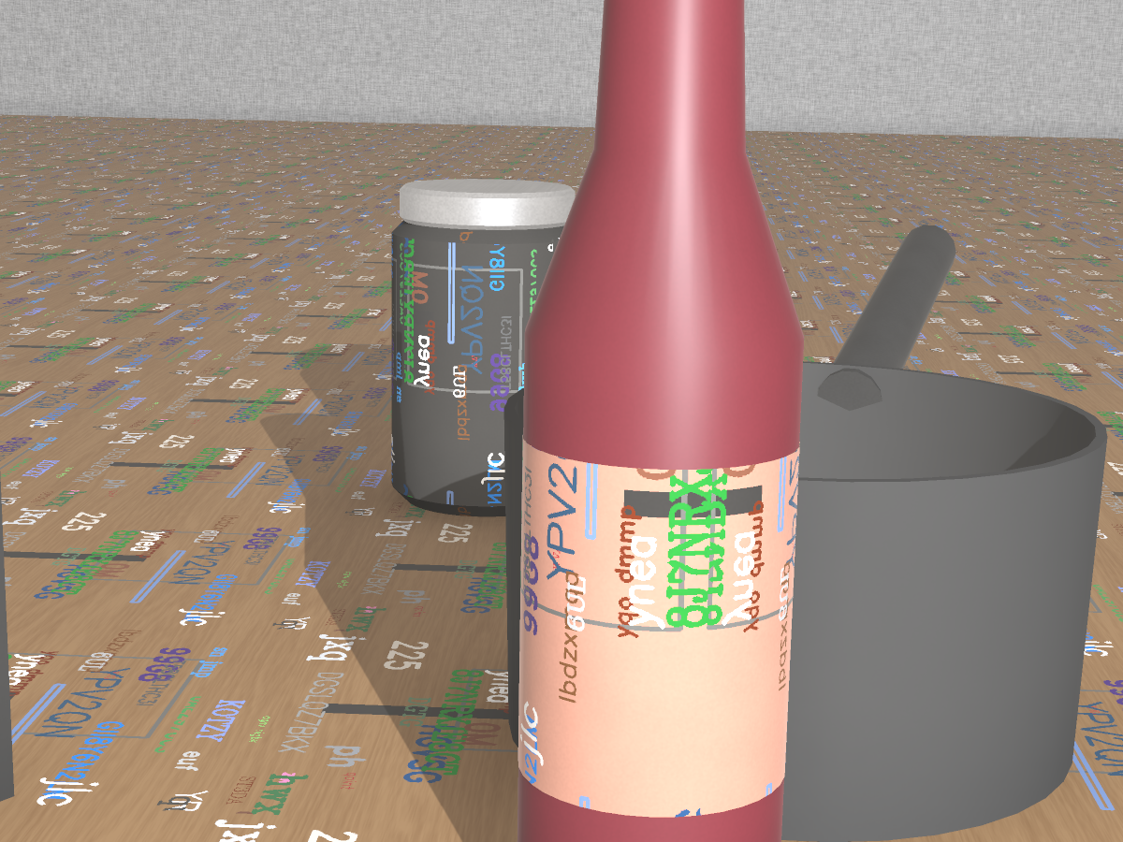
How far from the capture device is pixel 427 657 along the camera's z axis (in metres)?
0.618

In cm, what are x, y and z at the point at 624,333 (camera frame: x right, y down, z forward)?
(1.3, -1.8, 38.1)

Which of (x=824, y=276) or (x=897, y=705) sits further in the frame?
(x=824, y=276)

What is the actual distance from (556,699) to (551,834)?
0.031m

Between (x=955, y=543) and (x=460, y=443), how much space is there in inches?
13.49

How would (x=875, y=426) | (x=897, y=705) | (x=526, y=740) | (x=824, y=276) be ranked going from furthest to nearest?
(x=824, y=276) > (x=875, y=426) > (x=897, y=705) > (x=526, y=740)

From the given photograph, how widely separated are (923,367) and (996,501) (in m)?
0.705

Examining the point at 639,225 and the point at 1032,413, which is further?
the point at 1032,413

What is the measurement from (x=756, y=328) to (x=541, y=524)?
0.202 feet

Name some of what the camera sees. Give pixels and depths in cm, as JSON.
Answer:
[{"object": "jar", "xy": [464, 330], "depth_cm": 77.3}]

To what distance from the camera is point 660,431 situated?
1.252 ft

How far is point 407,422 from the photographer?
0.796 meters

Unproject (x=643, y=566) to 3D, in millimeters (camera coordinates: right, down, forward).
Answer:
(17, 30, 388)

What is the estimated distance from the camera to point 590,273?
0.387m

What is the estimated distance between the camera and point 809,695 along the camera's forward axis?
474mm

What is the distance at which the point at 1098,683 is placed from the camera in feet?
1.985

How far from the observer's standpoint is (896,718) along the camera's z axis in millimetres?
477

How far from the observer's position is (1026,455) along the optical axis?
58.1cm
